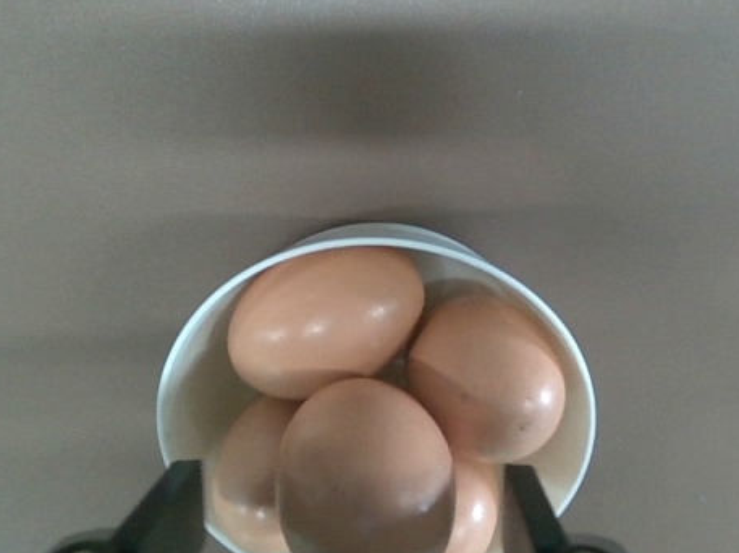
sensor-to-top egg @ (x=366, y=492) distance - 139 millimetres
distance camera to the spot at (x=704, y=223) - 191 millimetres
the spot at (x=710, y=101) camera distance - 176 millimetres
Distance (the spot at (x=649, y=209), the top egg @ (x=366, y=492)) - 122 millimetres
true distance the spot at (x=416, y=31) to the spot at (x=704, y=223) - 108 millimetres
